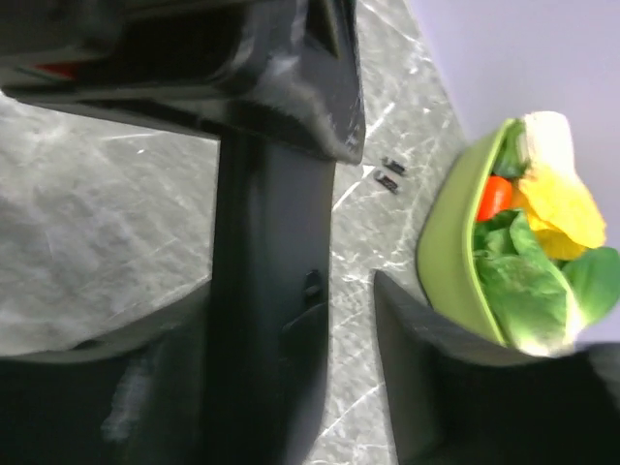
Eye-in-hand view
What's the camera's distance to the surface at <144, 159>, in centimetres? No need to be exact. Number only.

25

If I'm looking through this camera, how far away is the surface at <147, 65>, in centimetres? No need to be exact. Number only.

5

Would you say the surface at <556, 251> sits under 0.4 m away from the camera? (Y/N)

N.

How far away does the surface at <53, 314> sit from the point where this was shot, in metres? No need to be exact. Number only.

0.20

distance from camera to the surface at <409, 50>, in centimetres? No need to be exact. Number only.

55

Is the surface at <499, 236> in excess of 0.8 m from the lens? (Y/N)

N.

